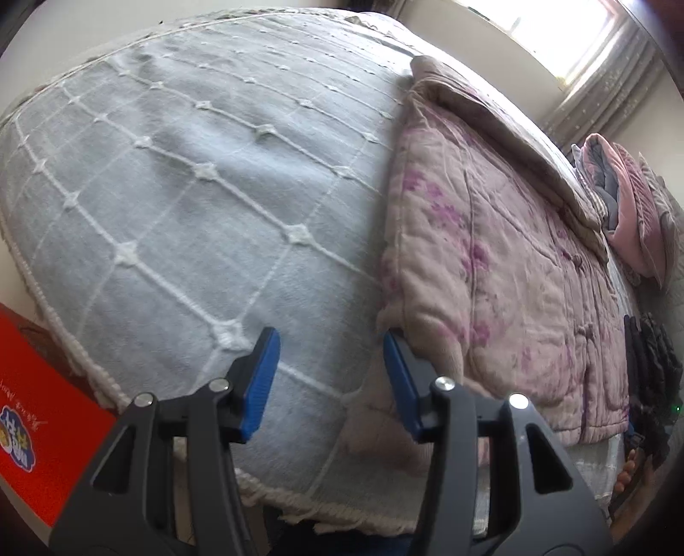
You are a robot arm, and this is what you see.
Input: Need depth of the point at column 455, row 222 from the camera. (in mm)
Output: 161
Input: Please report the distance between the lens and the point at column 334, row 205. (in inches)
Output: 7.1
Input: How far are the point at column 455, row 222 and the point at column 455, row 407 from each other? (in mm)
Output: 131
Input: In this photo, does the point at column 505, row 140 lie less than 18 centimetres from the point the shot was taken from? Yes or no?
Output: No.
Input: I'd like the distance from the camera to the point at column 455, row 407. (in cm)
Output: 6.3
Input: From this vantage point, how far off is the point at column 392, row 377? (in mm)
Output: 95
